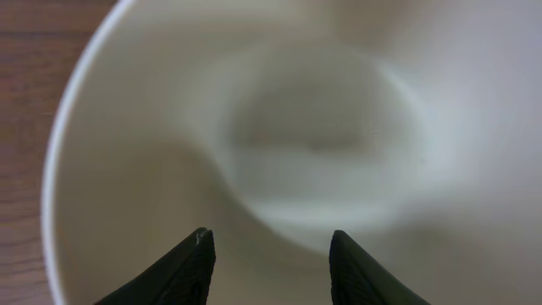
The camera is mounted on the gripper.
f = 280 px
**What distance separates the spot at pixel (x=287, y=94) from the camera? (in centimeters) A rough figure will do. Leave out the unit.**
13

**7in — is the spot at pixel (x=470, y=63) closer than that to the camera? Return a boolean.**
True

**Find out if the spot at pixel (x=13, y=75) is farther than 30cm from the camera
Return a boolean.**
False

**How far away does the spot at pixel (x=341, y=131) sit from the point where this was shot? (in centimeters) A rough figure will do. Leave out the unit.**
14

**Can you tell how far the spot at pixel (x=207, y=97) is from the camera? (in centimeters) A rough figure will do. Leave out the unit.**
13

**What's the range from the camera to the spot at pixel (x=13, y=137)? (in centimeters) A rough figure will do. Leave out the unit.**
13

